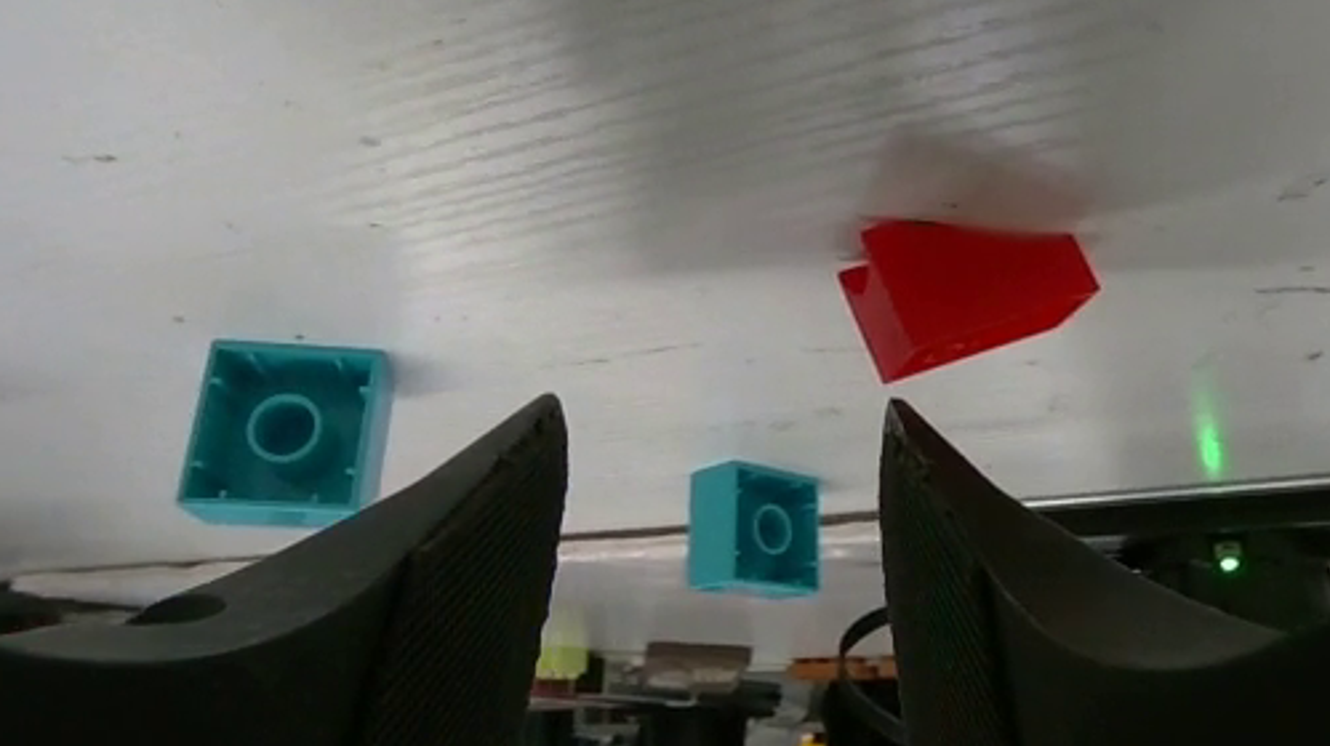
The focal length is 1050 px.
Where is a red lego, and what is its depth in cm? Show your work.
Pixel: (939, 291)
Endpoints: (853, 312), (1076, 240)
Size in the image = sqrt((1076 - 853)^2 + (312 - 240)^2) = 234 px
Real size ≈ 3.5 cm
Depth = focal length * real size / size in the image = 1050 * 3.5 / 234 = 15.7 cm
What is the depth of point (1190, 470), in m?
0.292
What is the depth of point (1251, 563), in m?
0.314
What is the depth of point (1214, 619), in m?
0.071
